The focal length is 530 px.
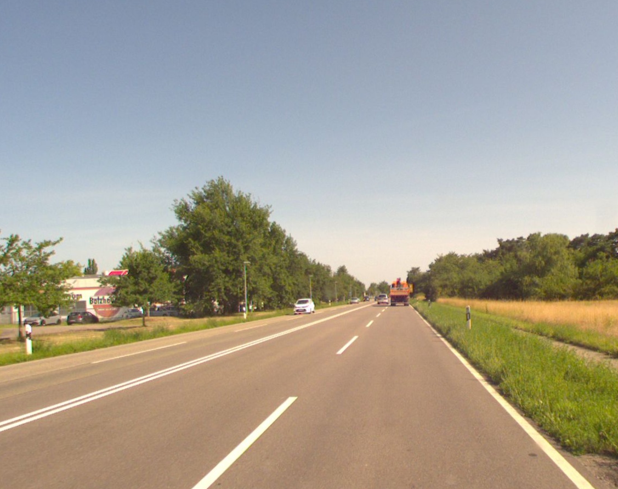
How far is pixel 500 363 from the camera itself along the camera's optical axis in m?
8.84

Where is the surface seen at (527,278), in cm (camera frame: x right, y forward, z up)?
(3254, 7448, -486)

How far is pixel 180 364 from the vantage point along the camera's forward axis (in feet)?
42.6

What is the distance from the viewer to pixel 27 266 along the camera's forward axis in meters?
32.9

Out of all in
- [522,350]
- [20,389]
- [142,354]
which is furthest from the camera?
[142,354]

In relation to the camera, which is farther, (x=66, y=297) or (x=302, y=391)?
(x=66, y=297)

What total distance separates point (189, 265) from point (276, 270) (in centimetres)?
1659

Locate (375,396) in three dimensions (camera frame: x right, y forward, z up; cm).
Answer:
(106, 795, -231)

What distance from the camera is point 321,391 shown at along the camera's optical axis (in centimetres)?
860

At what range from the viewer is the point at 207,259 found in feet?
198

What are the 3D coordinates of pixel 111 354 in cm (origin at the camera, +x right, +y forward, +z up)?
(-619, 1815, -355)

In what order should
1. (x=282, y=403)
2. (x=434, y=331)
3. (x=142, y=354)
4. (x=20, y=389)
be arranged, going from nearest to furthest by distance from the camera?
(x=282, y=403) → (x=20, y=389) → (x=142, y=354) → (x=434, y=331)

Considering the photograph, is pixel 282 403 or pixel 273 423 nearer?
pixel 273 423

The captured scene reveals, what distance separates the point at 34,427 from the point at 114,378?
449 cm

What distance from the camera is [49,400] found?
28.8 ft

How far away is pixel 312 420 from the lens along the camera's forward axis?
21.9 ft

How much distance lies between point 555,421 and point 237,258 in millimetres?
57225

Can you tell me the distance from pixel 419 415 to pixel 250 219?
59619 mm

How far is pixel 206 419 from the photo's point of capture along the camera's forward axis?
22.6 feet

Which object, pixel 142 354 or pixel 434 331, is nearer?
pixel 142 354

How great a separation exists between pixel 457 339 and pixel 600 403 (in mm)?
9096

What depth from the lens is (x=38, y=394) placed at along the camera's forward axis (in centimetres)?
987

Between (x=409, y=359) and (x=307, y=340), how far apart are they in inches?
261
